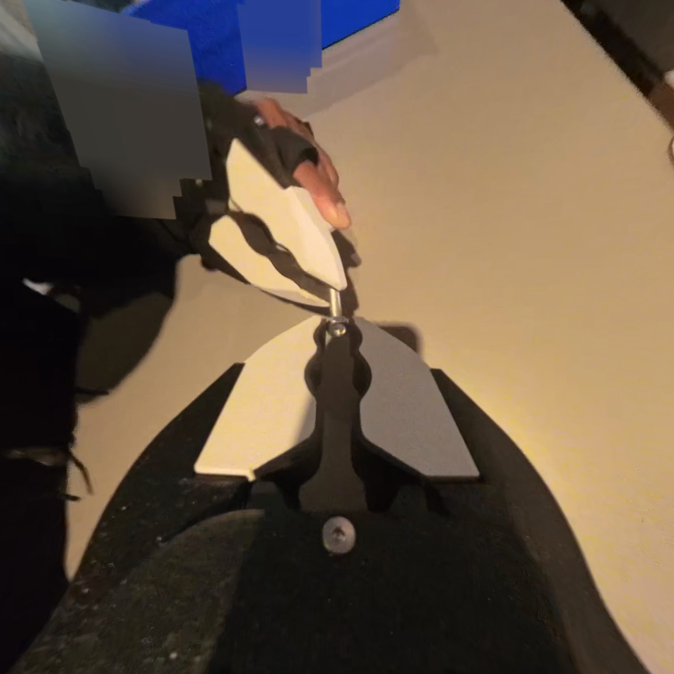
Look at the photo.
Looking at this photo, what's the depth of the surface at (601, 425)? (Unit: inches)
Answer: 7.0 inches
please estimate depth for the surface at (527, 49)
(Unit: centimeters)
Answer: 26.0 centimeters
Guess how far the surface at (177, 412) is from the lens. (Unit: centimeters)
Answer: 26.4 centimeters
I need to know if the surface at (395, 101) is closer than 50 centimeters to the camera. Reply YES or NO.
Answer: YES
